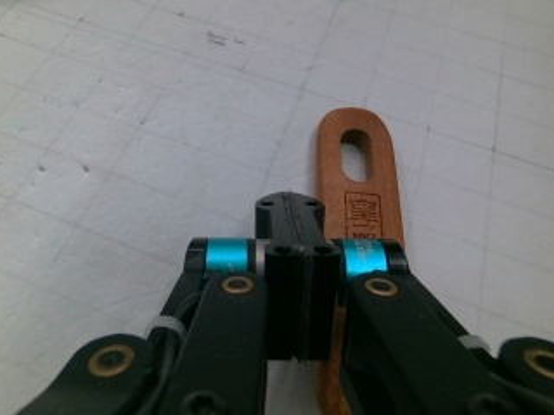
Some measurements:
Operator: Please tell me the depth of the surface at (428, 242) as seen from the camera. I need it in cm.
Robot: 12 cm.
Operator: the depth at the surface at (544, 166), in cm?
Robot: 14 cm.
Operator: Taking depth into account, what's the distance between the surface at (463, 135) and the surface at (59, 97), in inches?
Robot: 6 in.
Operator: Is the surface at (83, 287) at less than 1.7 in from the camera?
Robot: Nope.
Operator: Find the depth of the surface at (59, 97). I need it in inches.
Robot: 5 in.
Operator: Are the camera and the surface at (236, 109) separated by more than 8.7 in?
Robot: Nope.
